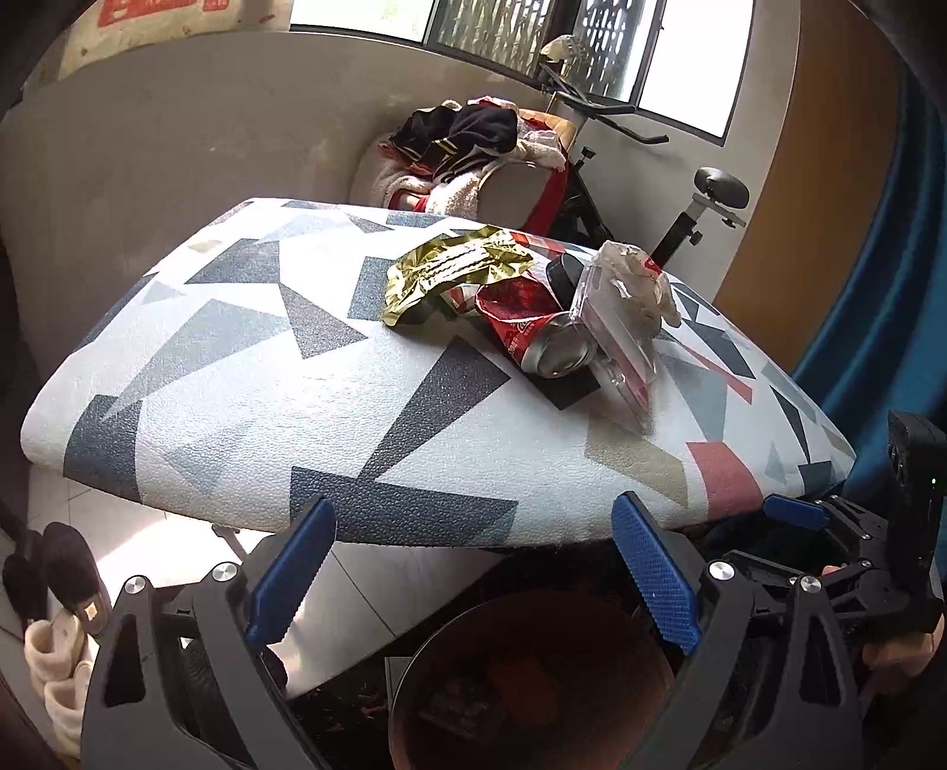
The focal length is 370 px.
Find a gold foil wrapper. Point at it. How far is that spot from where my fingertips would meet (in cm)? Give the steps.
Where the fingertips would meet: pixel (470, 489), depth: about 13.1 cm
Gold foil wrapper: pixel (488, 255), depth: about 29.1 cm
Ahead = object depth - fingertip depth = 29.1 - 13.1 = 16.0 cm
Right of the fingertips: about 1.5 cm
Down from the fingertips: about -15.1 cm
Straight-line distance = sqrt(ahead^2 + right^2 + down^2) = sqrt(16.0^2 + 1.5^2 + (-15.1)^2) = 22.1 cm
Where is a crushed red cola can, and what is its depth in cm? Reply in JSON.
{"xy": [537, 332], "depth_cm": 23.8}
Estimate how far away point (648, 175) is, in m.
1.182
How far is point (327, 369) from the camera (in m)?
0.232
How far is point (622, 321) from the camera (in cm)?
30.9
